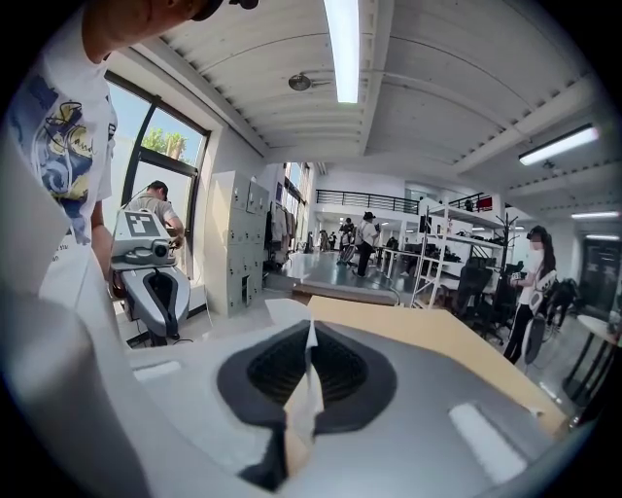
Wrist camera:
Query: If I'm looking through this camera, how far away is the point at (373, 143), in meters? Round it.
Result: 2.12 m
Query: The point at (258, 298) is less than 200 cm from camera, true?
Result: Nope
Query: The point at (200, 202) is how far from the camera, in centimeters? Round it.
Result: 162 cm
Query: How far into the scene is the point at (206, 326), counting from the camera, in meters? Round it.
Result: 1.41 m
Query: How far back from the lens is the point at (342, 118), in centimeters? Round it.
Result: 165 cm
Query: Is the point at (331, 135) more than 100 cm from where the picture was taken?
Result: Yep
